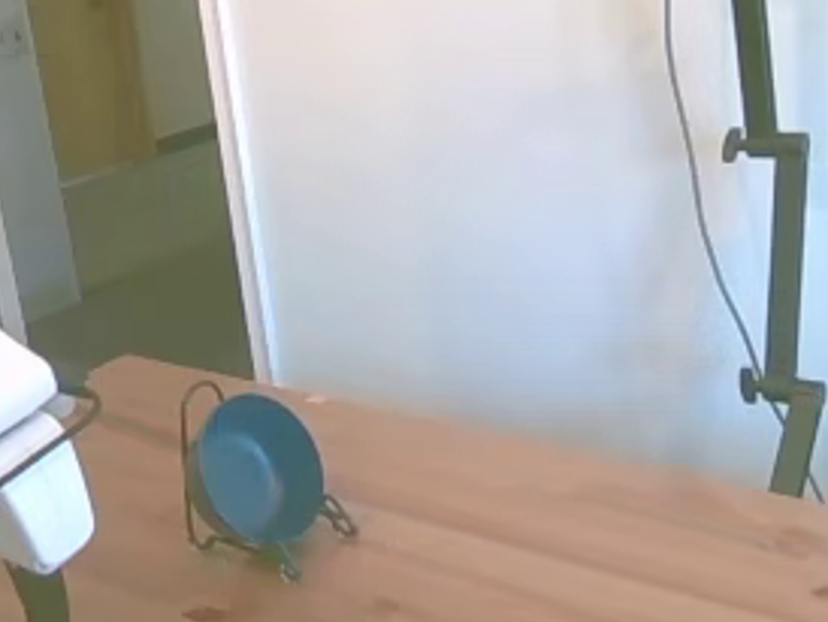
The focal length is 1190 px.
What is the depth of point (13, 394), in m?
0.597
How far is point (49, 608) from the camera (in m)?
0.666
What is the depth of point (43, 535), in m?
0.601
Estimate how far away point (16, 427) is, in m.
0.607
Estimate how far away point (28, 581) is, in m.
0.646
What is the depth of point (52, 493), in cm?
60.5
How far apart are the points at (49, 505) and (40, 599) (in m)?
0.086
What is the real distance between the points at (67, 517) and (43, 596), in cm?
7.6
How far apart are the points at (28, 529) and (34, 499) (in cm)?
1.5
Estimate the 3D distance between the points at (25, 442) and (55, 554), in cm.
6.0
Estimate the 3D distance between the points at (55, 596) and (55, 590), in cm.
0.4
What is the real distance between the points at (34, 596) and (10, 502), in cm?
8.9
